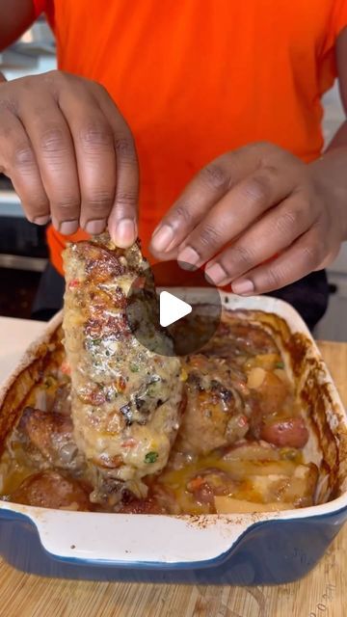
How far from point (186,478) is the baked chicken piece at (117,370)? In inches, please. Reply in plain English.
roughly 4 in
Estimate the true distance between point (224,524) and point (125,453). In inches, please. Reply in plain English.
3 in
Please compare point (224,524) and point (186,478) and say which is nearer to the camera. Reply in plain English.
Looks like point (224,524).
Quick sanity check: the baked chicken piece at (117,370) more than 30 in out from the camera? Answer yes or no.
No
Point (215,14) vs the red potato at (51,492): is the first one farther from the camera? Answer yes or no.
Yes
depth from camera for point (125,453)
In inches, please. Reply in plain English.
Its depth is about 21 in.
